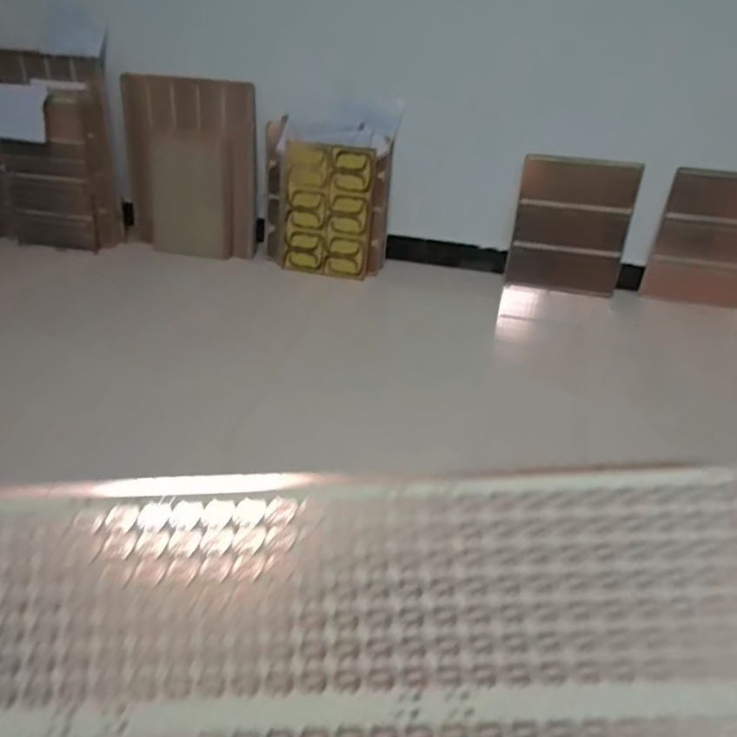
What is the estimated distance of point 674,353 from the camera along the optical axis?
184.7cm

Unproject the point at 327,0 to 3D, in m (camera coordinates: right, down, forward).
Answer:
(-0.121, -1.080, 1.667)

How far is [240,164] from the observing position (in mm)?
1908

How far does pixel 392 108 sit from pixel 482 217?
1.458 feet

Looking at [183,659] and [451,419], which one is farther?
[451,419]

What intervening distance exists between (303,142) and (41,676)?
68.97 inches

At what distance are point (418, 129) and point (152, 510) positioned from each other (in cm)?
170.4

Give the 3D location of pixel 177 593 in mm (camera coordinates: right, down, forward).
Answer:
(-97, 115, 290)

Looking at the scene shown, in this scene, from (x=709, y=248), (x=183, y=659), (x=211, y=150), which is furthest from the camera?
(x=211, y=150)

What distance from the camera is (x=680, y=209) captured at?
5.586 ft

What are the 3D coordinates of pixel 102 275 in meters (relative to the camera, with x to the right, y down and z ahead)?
(-0.968, -0.336, 2.067)

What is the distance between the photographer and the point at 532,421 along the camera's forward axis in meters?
2.010

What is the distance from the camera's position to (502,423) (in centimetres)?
202.7

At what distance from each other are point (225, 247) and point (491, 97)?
1.005 m

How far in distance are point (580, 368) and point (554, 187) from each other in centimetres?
60.8

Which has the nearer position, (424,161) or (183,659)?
(183,659)

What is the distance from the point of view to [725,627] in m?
0.276

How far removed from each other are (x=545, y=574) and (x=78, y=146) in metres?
2.089

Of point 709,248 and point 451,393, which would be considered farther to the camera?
point 451,393

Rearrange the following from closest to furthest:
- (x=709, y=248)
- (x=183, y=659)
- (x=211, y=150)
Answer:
(x=183, y=659), (x=709, y=248), (x=211, y=150)

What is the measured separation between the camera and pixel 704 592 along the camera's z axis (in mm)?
283

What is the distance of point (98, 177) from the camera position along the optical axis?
196.2 centimetres

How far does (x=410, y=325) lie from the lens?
6.476ft
